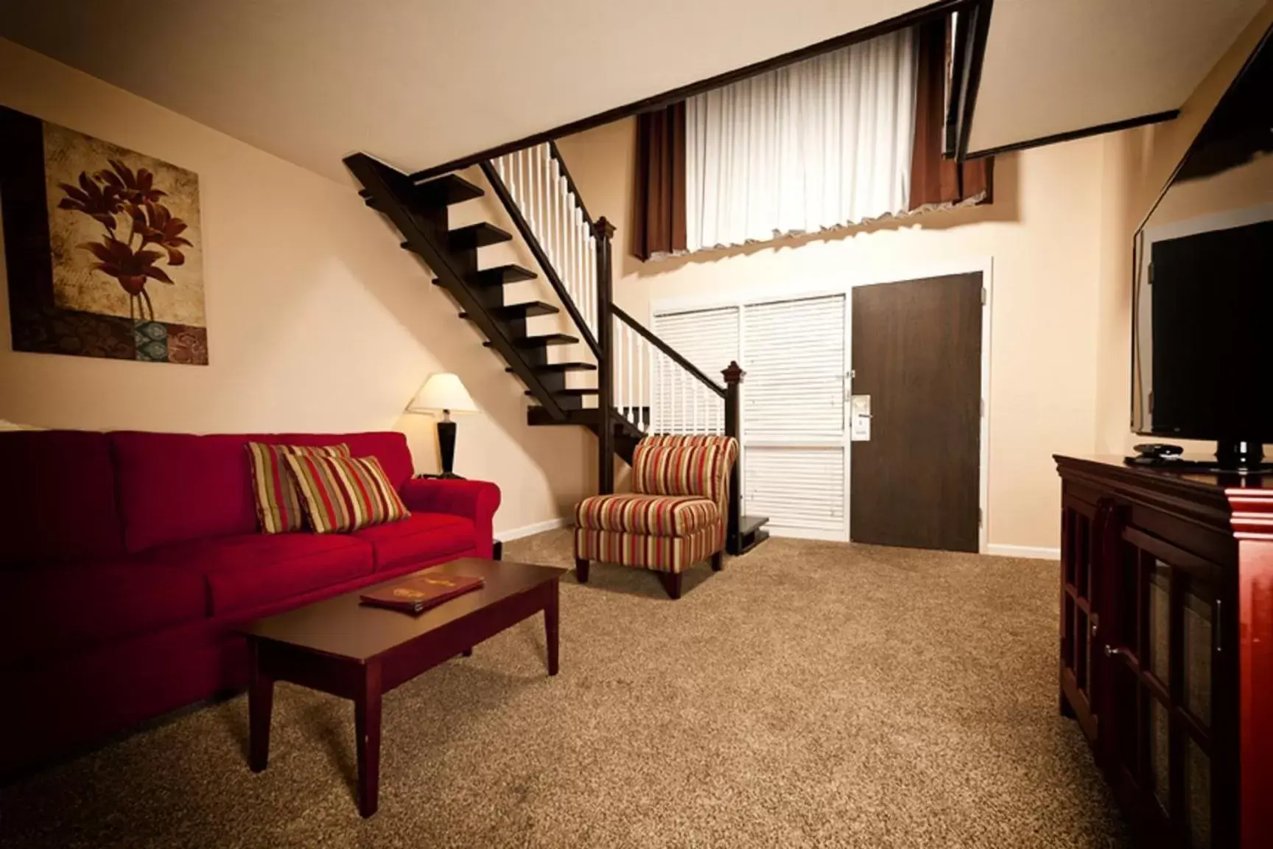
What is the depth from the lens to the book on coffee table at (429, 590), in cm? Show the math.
Edges: (359, 601), (483, 580)
Real size parallel to the image plane ~ 38.7 cm
Size in pixels = sqrt((483 - 359)**2 + (601 - 580)**2) = 126 px
Focal length ~ 540 px
Depth = focal length * real size / size in pixels = 540 * 38.7 / 126 = 165.9 cm
